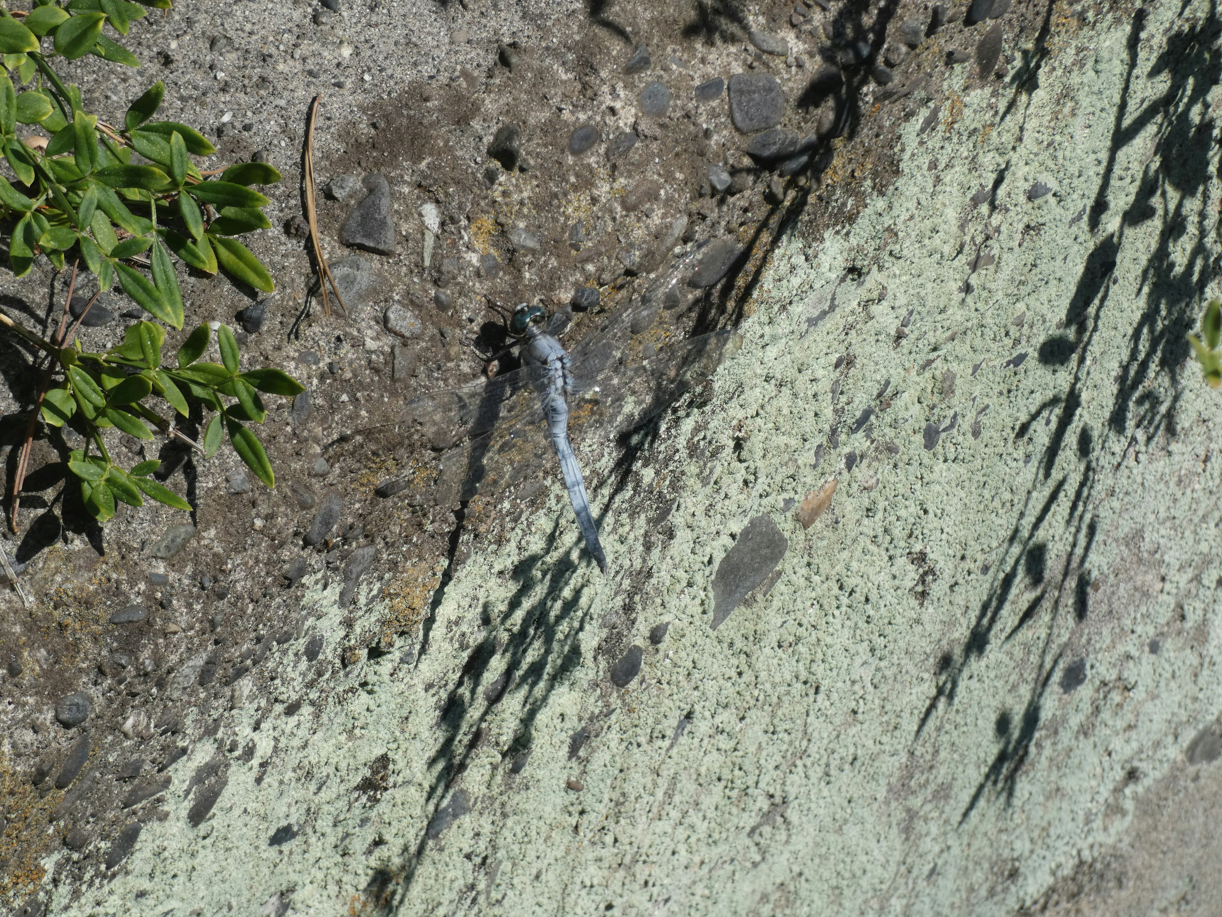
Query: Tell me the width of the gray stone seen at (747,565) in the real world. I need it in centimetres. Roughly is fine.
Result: The true width of the gray stone seen at (747,565) is 1 cm.
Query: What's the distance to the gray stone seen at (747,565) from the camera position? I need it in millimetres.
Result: The z-distance from the camera to the gray stone seen at (747,565) is 245 mm.
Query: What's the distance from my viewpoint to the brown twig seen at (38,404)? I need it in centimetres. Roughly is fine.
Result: The range from the camera to the brown twig seen at (38,404) is 18 cm.
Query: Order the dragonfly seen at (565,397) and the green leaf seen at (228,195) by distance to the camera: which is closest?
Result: Checking the dragonfly seen at (565,397) against the green leaf seen at (228,195), the one with less depth is the green leaf.
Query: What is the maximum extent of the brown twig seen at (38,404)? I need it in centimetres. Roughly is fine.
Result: Physically, the brown twig seen at (38,404) is about 4 cm in length.
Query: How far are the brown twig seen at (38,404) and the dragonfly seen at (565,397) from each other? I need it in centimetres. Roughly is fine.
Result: As the crow flies, the brown twig seen at (38,404) to the dragonfly seen at (565,397) is 10 cm.
